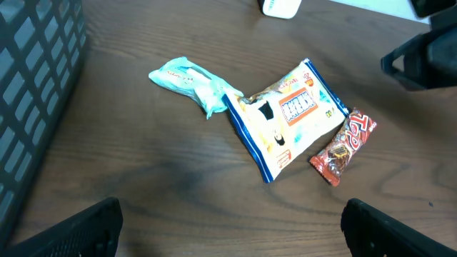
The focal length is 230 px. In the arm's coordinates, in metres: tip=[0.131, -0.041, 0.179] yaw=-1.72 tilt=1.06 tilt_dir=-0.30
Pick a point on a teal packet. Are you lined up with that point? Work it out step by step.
Teal packet: at (181, 76)
Where the gripper would land if lowered vertically: (181, 253)
Offset right in the picture ≈ -0.031 m
Offset up in the picture ≈ 0.228 m
Picture right, in the arm's axes = (cos(yaw), sin(yaw)) = (cos(-1.72), sin(-1.72)) = (-0.149, -0.989)
Picture up, in the arm's axes = (-sin(yaw), cos(yaw)) = (0.989, -0.149)
Move = offset right × picture right + offset up × picture up = -0.031 × (-0.149, -0.989) + 0.228 × (0.989, -0.149) = (0.230, -0.003) m
New position = tip + move = (0.131, -0.041) + (0.230, -0.003) = (0.361, -0.044) m
Distance to move = √(0.230² + (-0.003)²) = 0.230 m
Lined up (within 0.02 m)? 0.230 ≥ 0.02, so no
